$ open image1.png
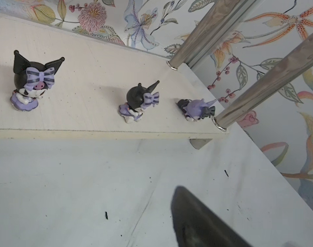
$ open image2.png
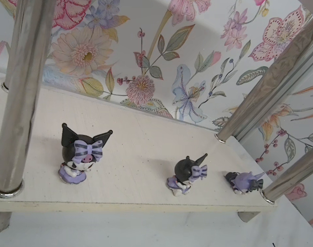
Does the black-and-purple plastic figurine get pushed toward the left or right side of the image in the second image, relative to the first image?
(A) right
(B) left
A
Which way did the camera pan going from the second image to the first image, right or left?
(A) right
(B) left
A
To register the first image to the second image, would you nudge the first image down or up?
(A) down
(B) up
A
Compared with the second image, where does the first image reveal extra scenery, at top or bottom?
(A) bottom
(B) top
A
